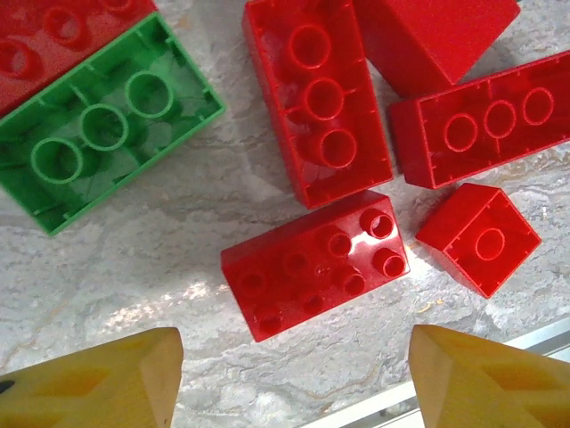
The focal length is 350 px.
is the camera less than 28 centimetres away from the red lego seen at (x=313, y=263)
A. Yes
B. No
A. Yes
